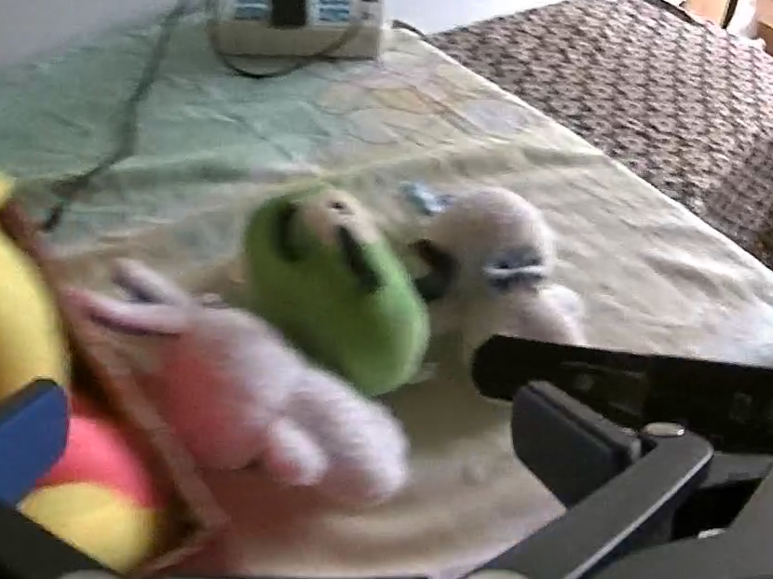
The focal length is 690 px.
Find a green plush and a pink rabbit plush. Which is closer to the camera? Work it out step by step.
Green plush: pixel (341, 299), depth ≈ 31.7 cm
Pink rabbit plush: pixel (257, 392), depth ≈ 28.3 cm
Comparison: 28.3 < 31.7
Closer: pink rabbit plush
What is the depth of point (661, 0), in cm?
115.1
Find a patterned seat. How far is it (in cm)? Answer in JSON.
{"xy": [648, 85], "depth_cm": 89.1}
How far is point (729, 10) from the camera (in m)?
1.427
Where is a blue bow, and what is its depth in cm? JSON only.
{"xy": [499, 271], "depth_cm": 35.4}
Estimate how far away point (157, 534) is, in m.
0.174
